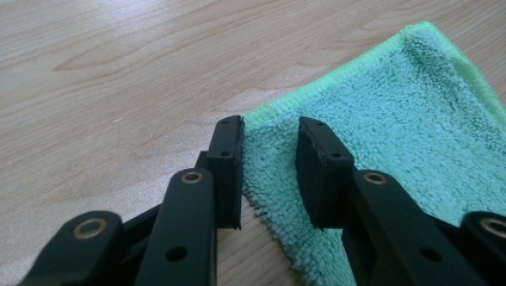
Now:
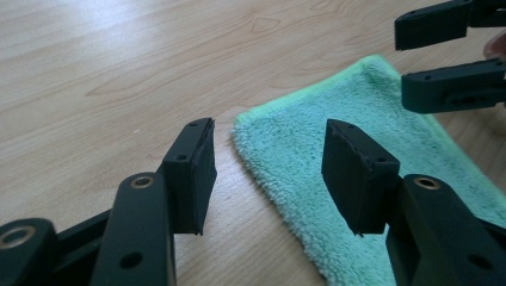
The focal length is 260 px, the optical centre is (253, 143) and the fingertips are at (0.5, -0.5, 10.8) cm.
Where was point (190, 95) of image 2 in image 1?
[190, 73]
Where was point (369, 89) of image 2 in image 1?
[413, 73]
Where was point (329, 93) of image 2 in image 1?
[358, 81]
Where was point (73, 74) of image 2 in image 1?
[39, 41]
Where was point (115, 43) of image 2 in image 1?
[97, 1]
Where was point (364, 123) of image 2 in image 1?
[407, 122]
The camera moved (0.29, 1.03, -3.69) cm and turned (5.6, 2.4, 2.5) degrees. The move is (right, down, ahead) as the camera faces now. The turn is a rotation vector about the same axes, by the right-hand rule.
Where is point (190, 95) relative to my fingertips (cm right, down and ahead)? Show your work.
In image 1: (190, 73)
Lens distortion: small
With the camera's turn undone = (190, 73) rotated by (-5.6, -2.4, -2.5) degrees = (177, 102)
Shift in x = 177 - 190 = -13 px
Pixels from centre = 177 - 253 = -76 px
Depth = (focal length · move right - pixels from centre · move ahead) / shift = (260 · 0.29 - (-76) · (-3.69)) / (-13) = (75.4 - 280.44) / (-13) = -205.04 / (-13) = 15.8 cm
Right of the camera = (x - centre x) · depth / focal length = (190 - 253) · 15.8 / 260 = -3.8 cm
Down from the camera = (y - centre y) · depth / focal length = (95 - 143) · 15.8 / 260 = -2.9 cm
Offset = (right, down, depth) - fingertips = (-3.8, -2.9, 15.8) - (0.5, -0.5, 10.8) = (-4.3, -2.4, 5.0) cm
Is that point where the fingertips would close? no
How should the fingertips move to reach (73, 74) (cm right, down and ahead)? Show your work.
In image 1: (39, 41)
Lens distortion: small
With the camera's turn undone = (39, 41) rotated by (-5.6, -2.4, -2.5) degrees = (24, 76)
Shift in x = 24 - 73 = -49 px
Pixels from centre = 24 - 253 = -229 px
Depth = (focal length · move right - pixels from centre · move ahead) / shift = (260 · 0.29 - (-229) · (-3.69)) / (-49) = (75.4 - 845.01) / (-49) = -769.61 / (-49) = 15.7 cm
Right of the camera = (x - centre x) · depth / focal length = (73 - 253) · 15.7 / 260 = -10.9 cm
Down from the camera = (y - centre y) · depth / focal length = (74 - 143) · 15.7 / 260 = -4.2 cm
Offset = (right, down, depth) - fingertips = (-10.9, -4.2, 15.7) - (0.5, -0.5, 10.8) = (-11.4, -3.7, 4.9) cm
Is that point where the fingertips would close? no
